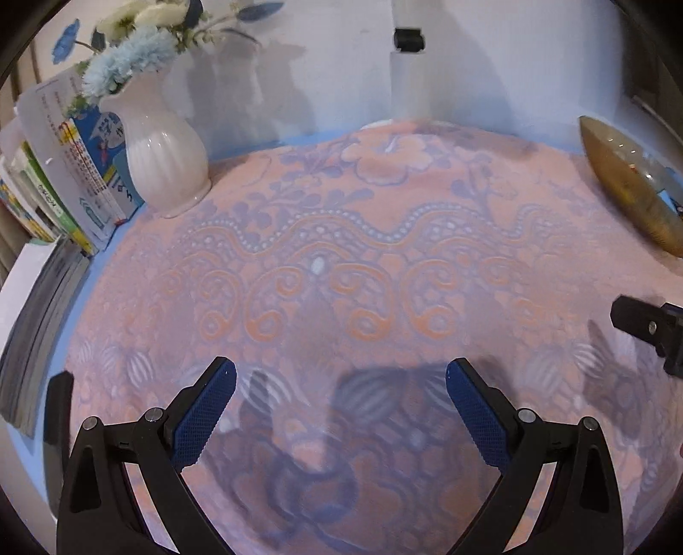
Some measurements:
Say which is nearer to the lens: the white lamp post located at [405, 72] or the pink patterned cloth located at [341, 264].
the pink patterned cloth
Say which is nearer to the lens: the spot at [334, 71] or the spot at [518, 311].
the spot at [518, 311]
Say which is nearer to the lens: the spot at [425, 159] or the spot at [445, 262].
the spot at [445, 262]
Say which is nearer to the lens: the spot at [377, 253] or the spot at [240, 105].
the spot at [377, 253]
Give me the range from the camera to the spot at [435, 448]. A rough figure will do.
4 inches
